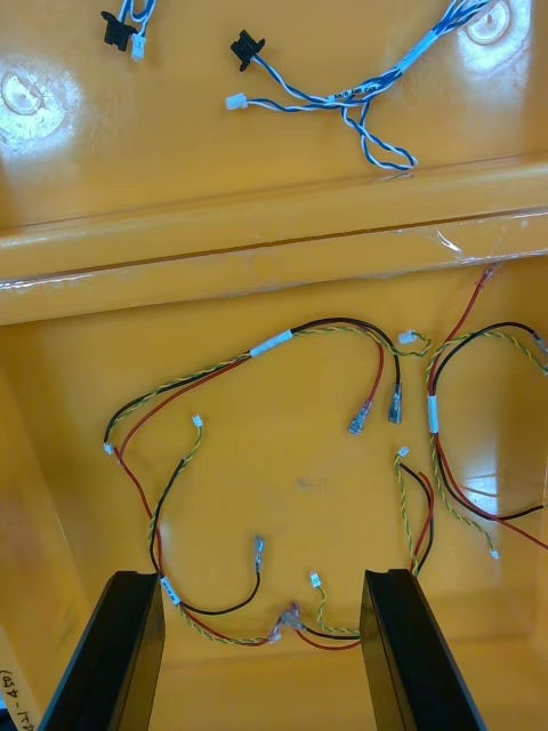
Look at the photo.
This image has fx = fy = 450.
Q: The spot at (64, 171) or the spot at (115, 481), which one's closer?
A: Should be the spot at (64, 171).
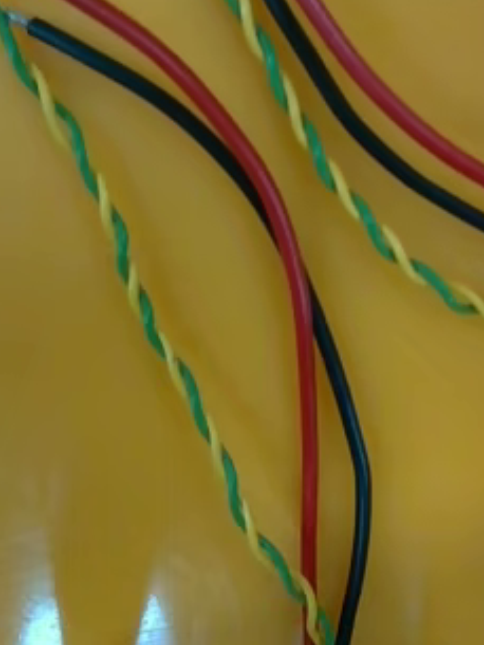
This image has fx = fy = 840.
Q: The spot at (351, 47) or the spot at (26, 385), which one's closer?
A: Should be the spot at (351, 47).
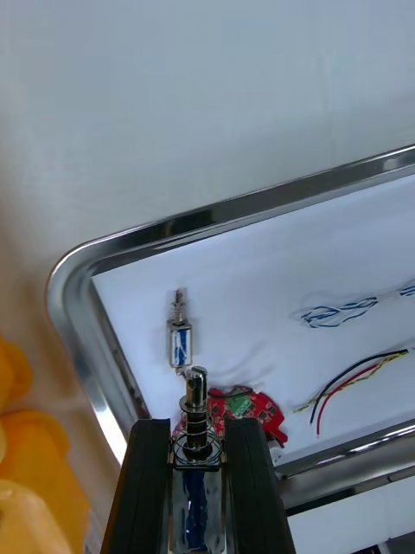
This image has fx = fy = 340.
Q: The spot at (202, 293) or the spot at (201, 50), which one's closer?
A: Should be the spot at (201, 50).
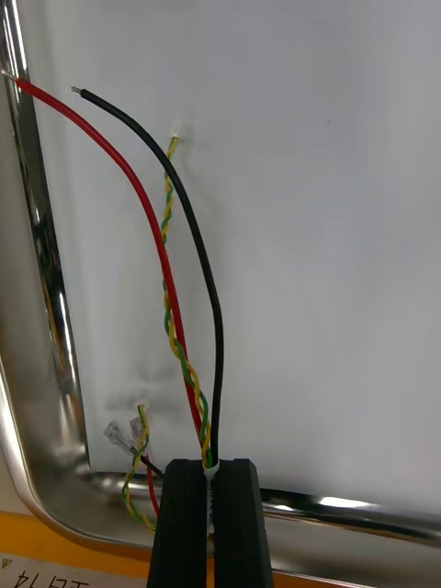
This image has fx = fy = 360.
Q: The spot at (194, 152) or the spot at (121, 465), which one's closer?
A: Should be the spot at (194, 152).
